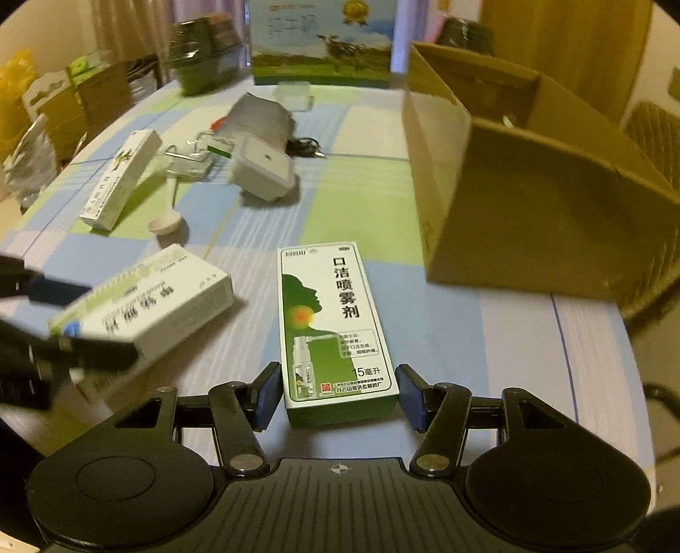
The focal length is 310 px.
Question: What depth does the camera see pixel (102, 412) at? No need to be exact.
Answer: 16 centimetres

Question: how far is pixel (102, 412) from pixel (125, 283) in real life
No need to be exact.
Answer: 9 centimetres

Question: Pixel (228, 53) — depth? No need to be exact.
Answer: 49 centimetres

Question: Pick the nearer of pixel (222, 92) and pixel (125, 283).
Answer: pixel (125, 283)

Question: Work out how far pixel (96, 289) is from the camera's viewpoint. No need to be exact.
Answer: 17 centimetres

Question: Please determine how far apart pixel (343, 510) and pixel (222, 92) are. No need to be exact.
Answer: 69 centimetres

